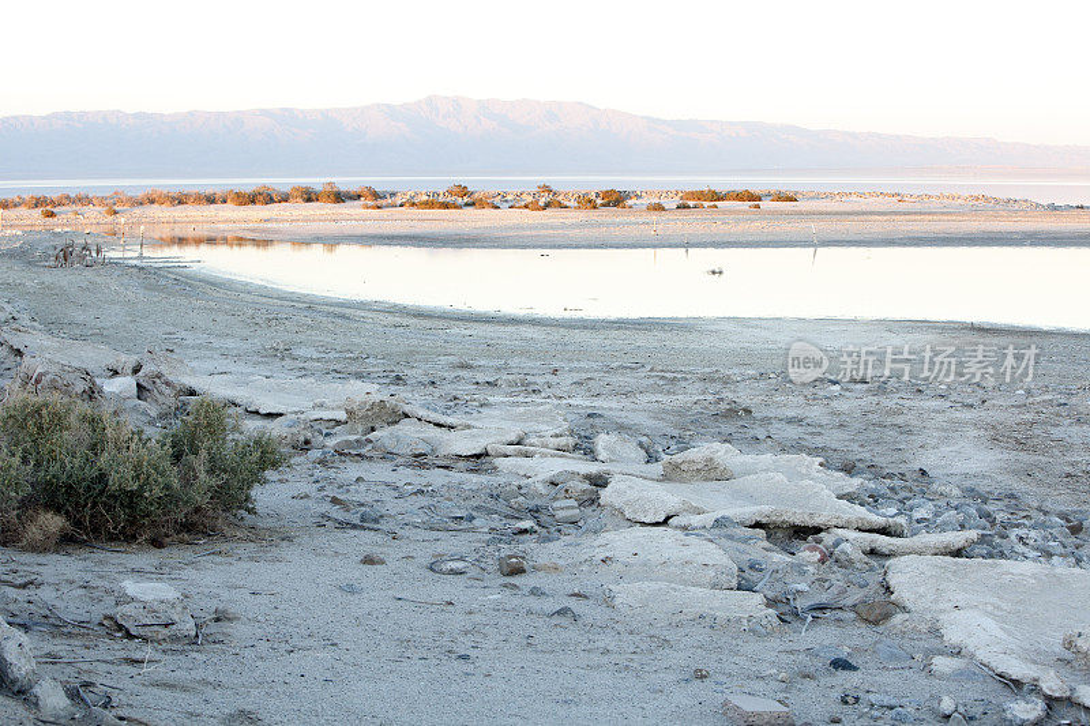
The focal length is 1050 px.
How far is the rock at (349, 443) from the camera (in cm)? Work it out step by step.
Endpoints: (326, 445), (367, 443)
True size ≈ 31.3 cm
Size in the image = √((367 - 326)² + (445 - 443)²) = 41 px
Distance = focal length × true size / size in the image = 1050 × 31.3 / 41 = 801.6 cm
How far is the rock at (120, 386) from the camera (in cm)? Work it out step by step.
Endpoints: (101, 388), (137, 387)
True size ≈ 30.3 cm
Size in the image = √((137 - 101)² + (388 - 387)²) = 36 px
Distance = focal length × true size / size in the image = 1050 × 30.3 / 36 = 883.8 cm
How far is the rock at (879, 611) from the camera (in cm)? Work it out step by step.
Endpoints: (855, 614), (899, 608)
True size ≈ 20.4 cm
Size in the image = √((899 - 855)² + (614 - 608)²) = 44 px
Distance = focal length × true size / size in the image = 1050 × 20.4 / 44 = 486.8 cm
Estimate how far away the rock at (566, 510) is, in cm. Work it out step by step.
Endpoints: (551, 511), (581, 511)
True size ≈ 18.9 cm
Size in the image = 581 - 551 = 30 px
Distance = focal length × true size / size in the image = 1050 × 18.9 / 30 = 661.5 cm
